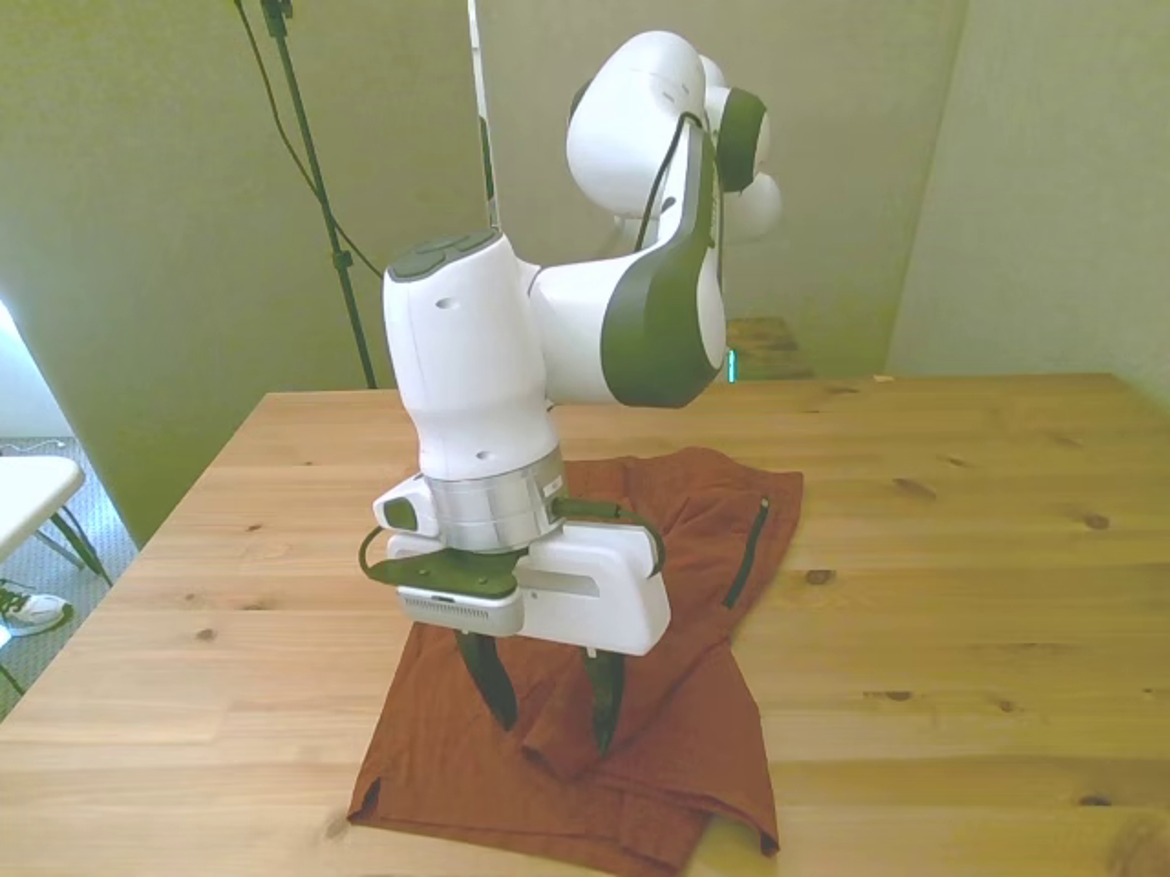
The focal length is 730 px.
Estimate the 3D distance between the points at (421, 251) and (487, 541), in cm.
17.1
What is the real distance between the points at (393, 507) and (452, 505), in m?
0.065
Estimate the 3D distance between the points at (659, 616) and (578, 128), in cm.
38.9
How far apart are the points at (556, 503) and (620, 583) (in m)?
0.062
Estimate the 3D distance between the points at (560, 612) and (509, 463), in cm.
10.5
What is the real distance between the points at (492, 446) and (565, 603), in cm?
11.0
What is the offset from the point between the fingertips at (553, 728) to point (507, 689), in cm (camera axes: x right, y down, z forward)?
-3.5, -2.1, 1.9
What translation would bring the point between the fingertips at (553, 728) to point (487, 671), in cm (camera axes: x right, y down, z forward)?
-4.7, -4.2, -0.2
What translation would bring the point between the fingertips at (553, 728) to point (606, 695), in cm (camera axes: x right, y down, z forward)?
3.7, -4.1, -4.8
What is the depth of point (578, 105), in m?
0.593
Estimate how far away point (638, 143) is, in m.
0.548
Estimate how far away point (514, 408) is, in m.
0.410
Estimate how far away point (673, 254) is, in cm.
43.9
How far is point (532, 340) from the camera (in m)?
0.417
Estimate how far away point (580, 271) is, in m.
0.460
